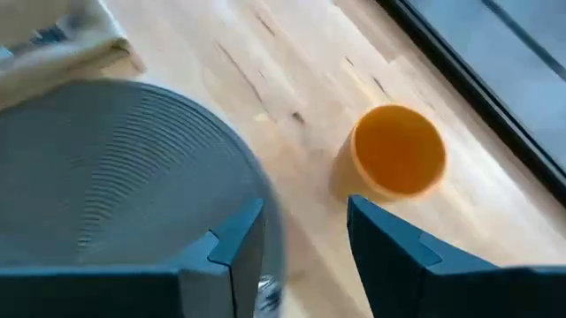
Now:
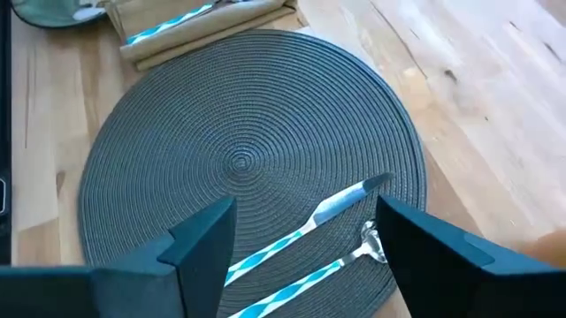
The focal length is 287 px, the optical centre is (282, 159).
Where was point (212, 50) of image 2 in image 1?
[24, 113]
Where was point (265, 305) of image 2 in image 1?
out of view
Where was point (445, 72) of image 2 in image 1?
[293, 115]
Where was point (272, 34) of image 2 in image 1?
[106, 85]
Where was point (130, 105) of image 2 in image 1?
out of view
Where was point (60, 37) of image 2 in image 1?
out of view
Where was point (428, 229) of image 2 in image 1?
on the gripper
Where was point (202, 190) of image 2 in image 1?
hidden
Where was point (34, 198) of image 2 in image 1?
out of view
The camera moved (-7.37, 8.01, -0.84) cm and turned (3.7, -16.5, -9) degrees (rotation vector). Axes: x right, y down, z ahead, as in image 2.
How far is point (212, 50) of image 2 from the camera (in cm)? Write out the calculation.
Same point in image 1: (24, 113)
Lens distortion: small
Without the rotation = (24, 113) rotated by (-3.7, 16.5, 9) degrees = (153, 111)
Disparity in y = 111 − 50 = 61 px
Pixels from centre = 111 − 159 = -48 px
Depth = (focal length × move down − pixels from centre × move ahead) / disparity = (287 × 8.01 − (-48) × (-0.84)) / 61 = (2298.87 − 40.32) / 61 = 2258.55 / 61 = 37.0 cm
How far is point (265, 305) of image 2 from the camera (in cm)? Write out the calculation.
Same point in image 1: out of view, so can't triangulate
Depth by eye ≈ 25.5 cm
